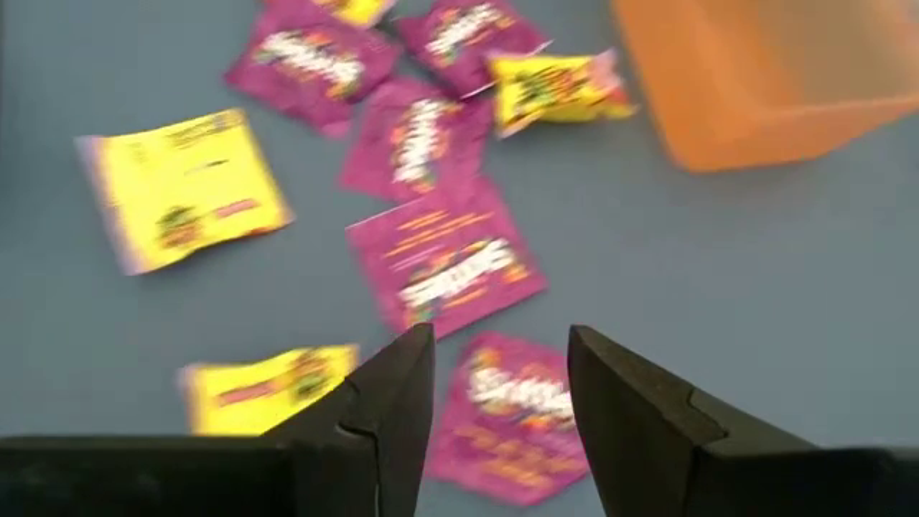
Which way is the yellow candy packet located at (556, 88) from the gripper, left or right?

Right.

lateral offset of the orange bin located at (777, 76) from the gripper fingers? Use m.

Right: 0.204 m.

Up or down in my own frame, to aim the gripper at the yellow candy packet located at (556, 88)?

Up.

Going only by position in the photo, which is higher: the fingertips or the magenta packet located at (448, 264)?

The magenta packet located at (448, 264).

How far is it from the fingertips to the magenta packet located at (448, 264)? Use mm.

About 135 mm.

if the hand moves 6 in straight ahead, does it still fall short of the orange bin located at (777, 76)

Yes.

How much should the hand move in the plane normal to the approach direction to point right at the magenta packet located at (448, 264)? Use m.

Left: 0.018 m, down: 0.031 m.

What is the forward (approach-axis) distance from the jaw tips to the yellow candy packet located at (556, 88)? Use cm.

About 18.5 cm.

